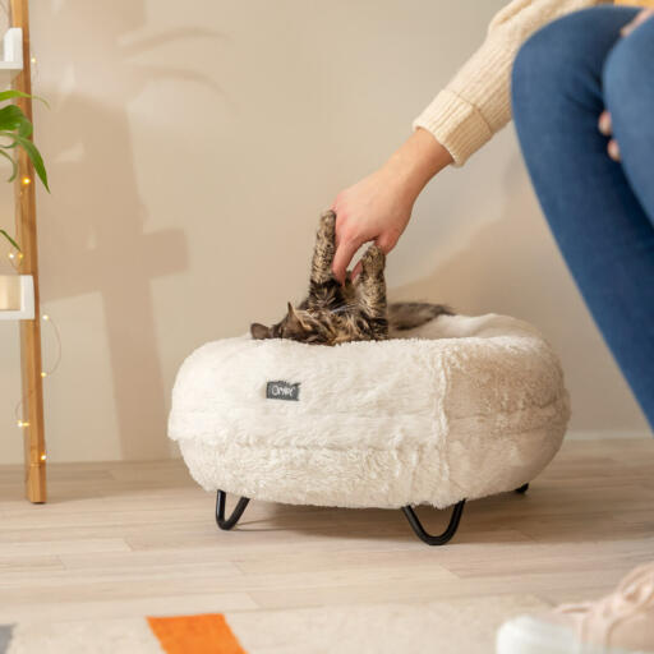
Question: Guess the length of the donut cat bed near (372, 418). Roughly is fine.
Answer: Approx. 0.5 m.

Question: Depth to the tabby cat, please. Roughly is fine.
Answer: Approx. 2.1 m.

